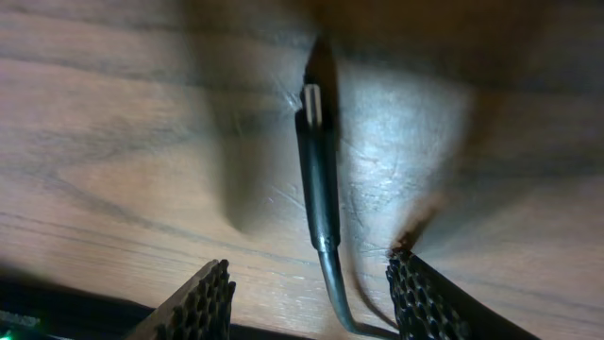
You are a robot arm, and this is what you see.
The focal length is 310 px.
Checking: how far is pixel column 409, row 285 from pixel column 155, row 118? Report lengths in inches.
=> 3.0
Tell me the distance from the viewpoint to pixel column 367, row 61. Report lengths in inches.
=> 1.9
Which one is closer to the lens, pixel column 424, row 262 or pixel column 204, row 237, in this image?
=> pixel column 424, row 262
